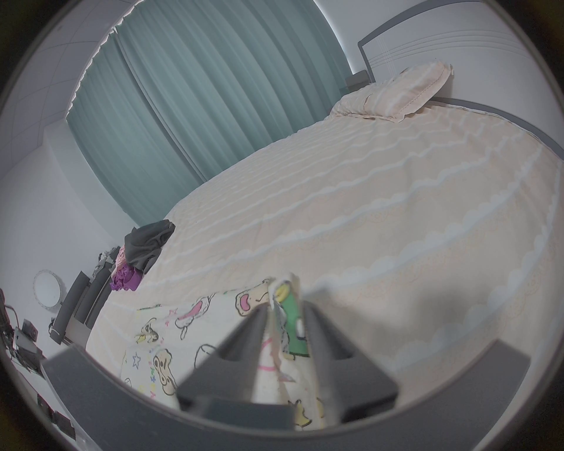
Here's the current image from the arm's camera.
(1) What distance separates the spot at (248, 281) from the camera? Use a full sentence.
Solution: The distance from the camera to the spot at (248, 281) comes out to 18.2 centimetres.
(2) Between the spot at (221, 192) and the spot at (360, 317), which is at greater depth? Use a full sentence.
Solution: As for the spot at (221, 192) and the spot at (360, 317), the farther away is the spot at (221, 192).
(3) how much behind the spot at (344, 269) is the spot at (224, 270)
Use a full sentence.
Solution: The spot at (224, 270) is more remote from the camera than the spot at (344, 269) by 8.3 centimetres.
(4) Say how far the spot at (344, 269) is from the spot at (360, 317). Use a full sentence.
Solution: Going straight from the spot at (344, 269) to the spot at (360, 317) covers 4.7 centimetres.
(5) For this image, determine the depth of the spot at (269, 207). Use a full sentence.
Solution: From where the picture was taken, the spot at (269, 207) is about 29.7 centimetres away.
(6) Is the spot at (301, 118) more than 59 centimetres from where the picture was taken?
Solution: Yes
